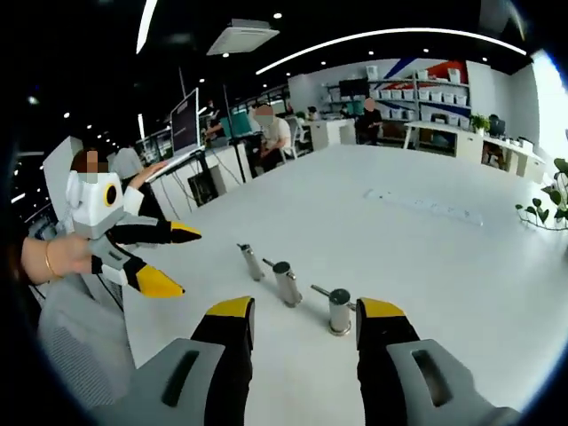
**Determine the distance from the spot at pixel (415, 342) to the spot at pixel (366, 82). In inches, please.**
167.9 inches

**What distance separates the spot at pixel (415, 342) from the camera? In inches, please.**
2.0 inches

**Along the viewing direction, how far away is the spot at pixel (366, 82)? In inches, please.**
115.2 inches

